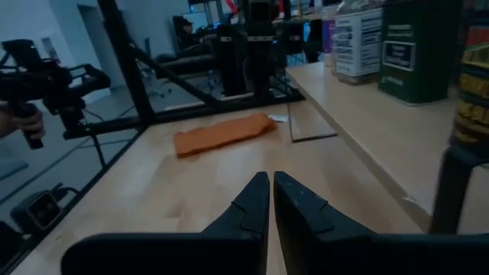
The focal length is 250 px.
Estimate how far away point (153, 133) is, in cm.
70.2
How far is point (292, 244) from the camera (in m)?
0.07
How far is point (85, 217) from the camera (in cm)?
39.2
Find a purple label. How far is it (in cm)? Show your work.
Location: (328, 23)
Opposite edges: (328, 20), (328, 53)
Apparent size = 53 - 20 = 33 px
Physical size ≈ 4.8 cm
Depth = focal length · physical size / apparent size = 250 · 4.8 / 33 = 36.4 cm
